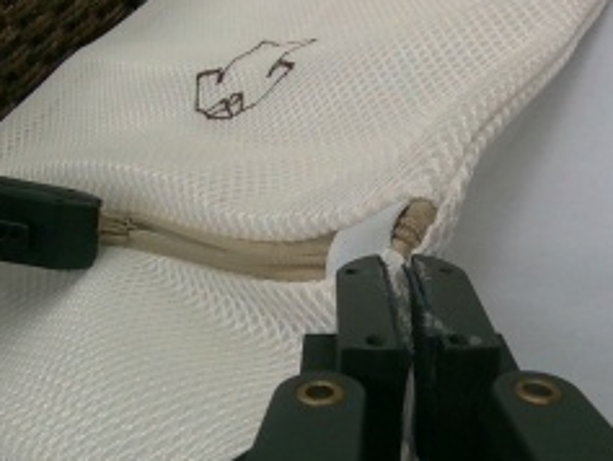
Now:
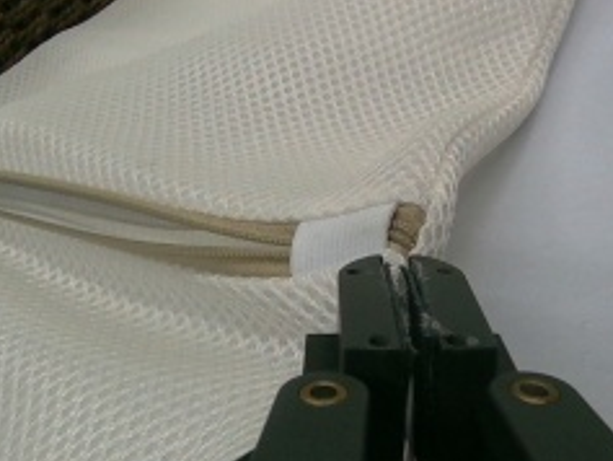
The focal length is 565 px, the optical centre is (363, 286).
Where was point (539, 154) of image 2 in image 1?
[541, 161]
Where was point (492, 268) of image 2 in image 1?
[493, 275]
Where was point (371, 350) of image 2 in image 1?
on the gripper
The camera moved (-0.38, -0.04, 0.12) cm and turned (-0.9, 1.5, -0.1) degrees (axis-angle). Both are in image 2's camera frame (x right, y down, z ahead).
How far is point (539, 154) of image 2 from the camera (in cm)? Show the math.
In image 1: (541, 161)
Lens distortion: small
With the camera's turn undone = (541, 161) rotated by (0.9, -1.5, 0.1) degrees = (526, 153)
Parallax in x = 526 - 539 = -13 px
Pixels from centre = 526 - 363 = 163 px
Depth = (focal length · move right - pixels from centre · move ahead) / parallax = (565 · (-0.38) - 163 · 0.12) / (-13) = (-214.7 - 19.56) / (-13) = -234.26 / (-13) = 18.0 cm
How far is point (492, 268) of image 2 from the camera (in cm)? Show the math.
In image 1: (493, 275)
Lens distortion: small
With the camera's turn undone = (493, 275) rotated by (0.9, -1.5, 0.1) degrees = (478, 266)
Parallax in x = 478 - 492 = -14 px
Pixels from centre = 478 - 363 = 115 px
Depth = (focal length · move right - pixels from centre · move ahead) / parallax = (565 · (-0.38) - 115 · 0.12) / (-14) = (-214.7 - 13.8) / (-14) = -228.5 / (-14) = 16.3 cm
